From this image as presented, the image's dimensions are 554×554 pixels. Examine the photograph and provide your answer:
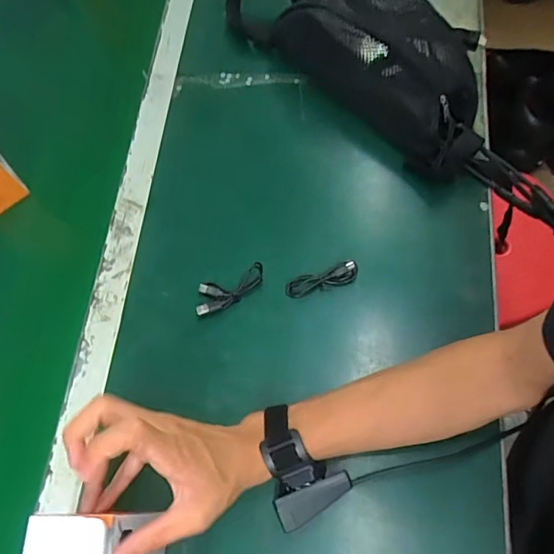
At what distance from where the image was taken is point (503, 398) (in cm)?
37.4

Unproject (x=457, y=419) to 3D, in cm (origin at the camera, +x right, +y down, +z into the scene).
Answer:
(15.2, 12.0, 38.3)

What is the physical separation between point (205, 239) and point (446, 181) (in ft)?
0.908

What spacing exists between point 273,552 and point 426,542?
13.5cm

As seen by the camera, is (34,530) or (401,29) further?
(401,29)

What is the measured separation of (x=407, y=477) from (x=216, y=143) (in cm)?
42.8

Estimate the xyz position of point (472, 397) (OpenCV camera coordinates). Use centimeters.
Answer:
(16.2, 9.9, 37.6)

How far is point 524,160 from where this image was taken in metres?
1.041

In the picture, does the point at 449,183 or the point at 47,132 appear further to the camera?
the point at 47,132

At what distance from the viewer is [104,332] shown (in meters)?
0.519

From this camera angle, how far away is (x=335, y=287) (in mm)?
501

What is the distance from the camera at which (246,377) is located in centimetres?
47.1

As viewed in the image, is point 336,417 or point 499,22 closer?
point 336,417

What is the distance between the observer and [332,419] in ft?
1.278

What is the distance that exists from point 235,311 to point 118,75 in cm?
59.9

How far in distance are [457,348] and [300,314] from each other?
0.552 ft

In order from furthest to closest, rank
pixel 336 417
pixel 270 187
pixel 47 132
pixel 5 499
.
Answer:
1. pixel 47 132
2. pixel 5 499
3. pixel 270 187
4. pixel 336 417

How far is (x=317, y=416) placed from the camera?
1.296 feet

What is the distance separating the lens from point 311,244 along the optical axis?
1.717ft

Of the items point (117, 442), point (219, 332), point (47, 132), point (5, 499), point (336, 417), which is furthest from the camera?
point (47, 132)

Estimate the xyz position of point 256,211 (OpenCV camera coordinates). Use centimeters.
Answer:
(-2.4, -7.5, 57.0)

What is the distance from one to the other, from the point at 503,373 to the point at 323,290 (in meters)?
0.199

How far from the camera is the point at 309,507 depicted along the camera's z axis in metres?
0.387
